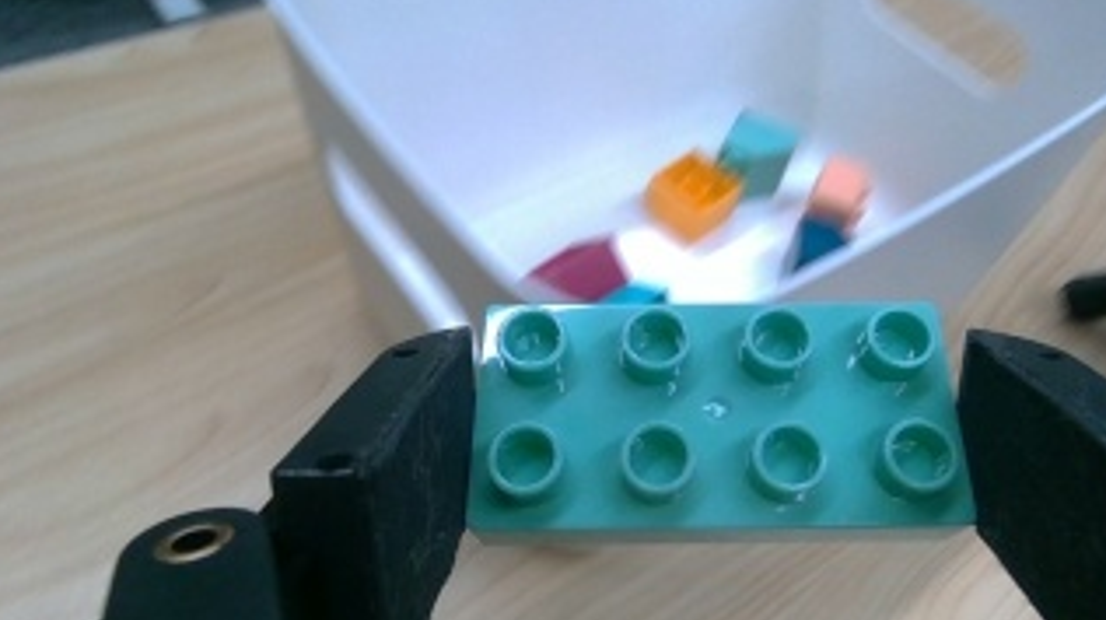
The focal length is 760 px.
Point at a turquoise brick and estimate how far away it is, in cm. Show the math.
Pixel: (687, 422)
Edge pixels: (718, 307), (721, 539)
Size in pixels = sqrt((721 - 718)^2 + (539 - 307)^2) = 232 px
Actual size ≈ 3.0 cm
Depth = focal length * actual size / size in pixels = 760 * 3.0 / 232 = 9.8 cm
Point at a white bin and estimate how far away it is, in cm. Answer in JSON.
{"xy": [530, 54], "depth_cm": 30.5}
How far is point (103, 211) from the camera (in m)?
0.324
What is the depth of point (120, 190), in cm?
33.2
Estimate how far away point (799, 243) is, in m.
0.324
